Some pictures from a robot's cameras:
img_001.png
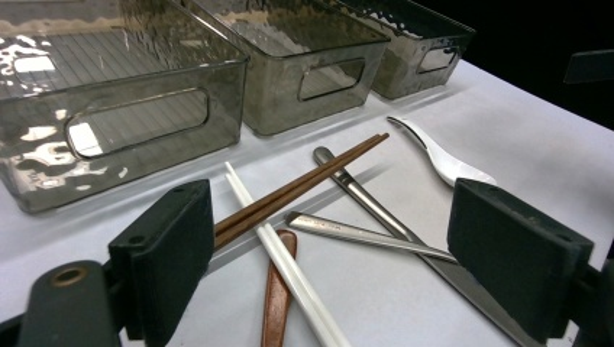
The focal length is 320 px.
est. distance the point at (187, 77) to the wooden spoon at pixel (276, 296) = 142 mm
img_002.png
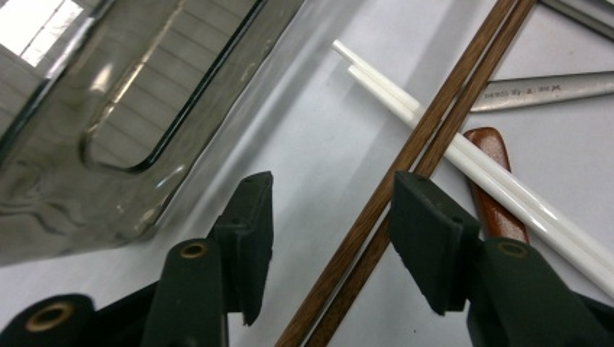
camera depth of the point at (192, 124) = 114 mm
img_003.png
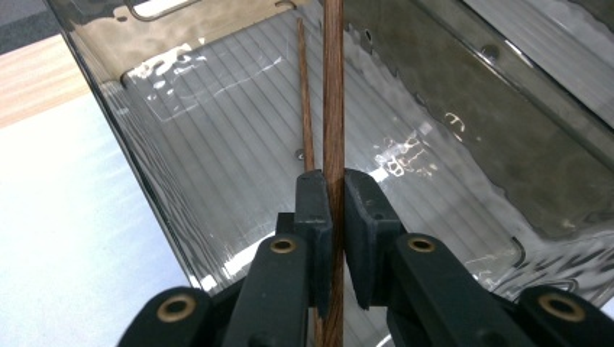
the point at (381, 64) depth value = 207 mm
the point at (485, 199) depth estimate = 192 mm
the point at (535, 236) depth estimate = 180 mm
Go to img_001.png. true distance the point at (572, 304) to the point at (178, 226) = 86 mm
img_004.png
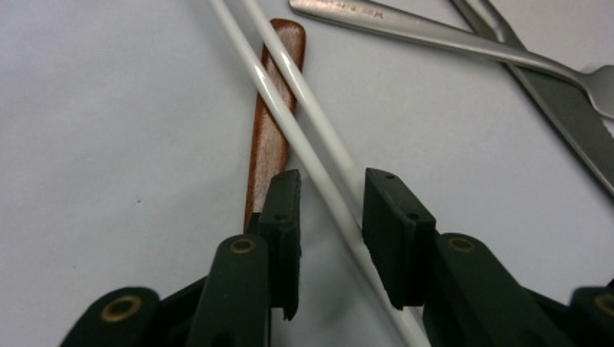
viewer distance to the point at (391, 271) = 75 mm
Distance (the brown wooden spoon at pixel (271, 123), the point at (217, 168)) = 25 mm
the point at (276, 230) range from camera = 67 mm
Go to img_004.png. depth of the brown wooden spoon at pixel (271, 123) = 114 mm
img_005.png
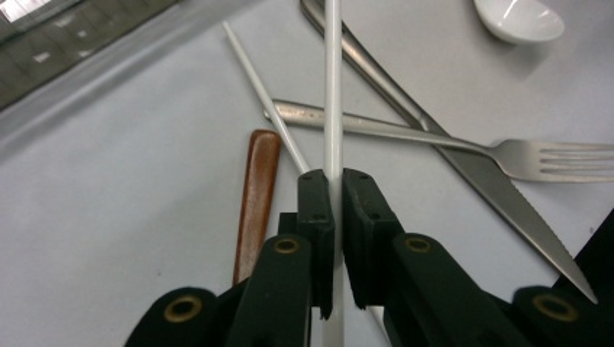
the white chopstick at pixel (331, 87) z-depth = 97 mm
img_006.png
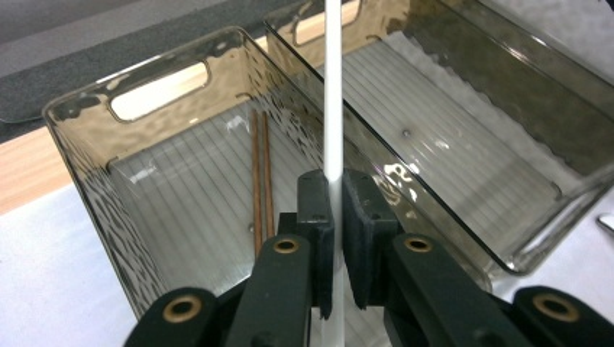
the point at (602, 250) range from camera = 256 mm
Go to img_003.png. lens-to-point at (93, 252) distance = 177 mm
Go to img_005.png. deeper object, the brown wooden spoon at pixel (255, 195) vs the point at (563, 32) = The point at (563, 32)
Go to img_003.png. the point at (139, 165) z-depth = 119 mm
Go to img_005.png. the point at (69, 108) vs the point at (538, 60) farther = The point at (538, 60)
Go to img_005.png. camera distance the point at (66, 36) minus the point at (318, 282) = 79 mm
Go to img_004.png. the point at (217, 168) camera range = 114 mm
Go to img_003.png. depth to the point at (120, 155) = 201 mm
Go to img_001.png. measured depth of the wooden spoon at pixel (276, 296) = 173 mm
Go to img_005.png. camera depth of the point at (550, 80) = 201 mm
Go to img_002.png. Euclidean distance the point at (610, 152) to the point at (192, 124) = 169 mm
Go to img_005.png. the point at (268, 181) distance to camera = 158 mm
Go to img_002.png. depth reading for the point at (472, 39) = 137 mm
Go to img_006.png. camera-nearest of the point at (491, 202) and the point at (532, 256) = The point at (532, 256)
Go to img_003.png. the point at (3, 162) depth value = 198 mm
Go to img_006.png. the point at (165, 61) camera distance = 243 mm
